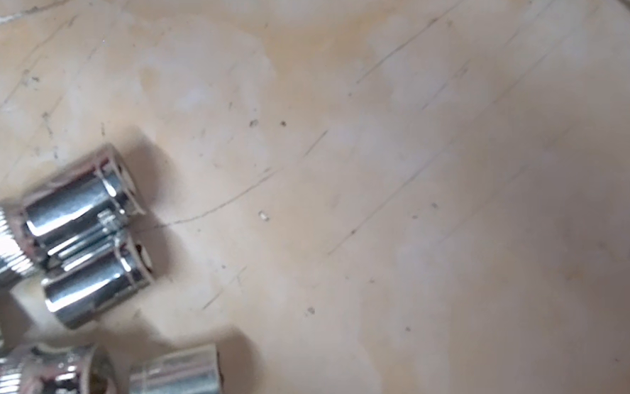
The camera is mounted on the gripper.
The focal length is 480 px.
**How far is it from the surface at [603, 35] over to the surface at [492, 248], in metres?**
0.053 metres

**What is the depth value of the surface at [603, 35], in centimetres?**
12.9 centimetres

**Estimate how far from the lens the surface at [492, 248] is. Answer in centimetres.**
11.7 centimetres

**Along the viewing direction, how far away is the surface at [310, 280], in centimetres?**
11.0 centimetres

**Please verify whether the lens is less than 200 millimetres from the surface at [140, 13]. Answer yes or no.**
yes

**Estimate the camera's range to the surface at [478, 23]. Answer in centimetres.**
12.5 centimetres

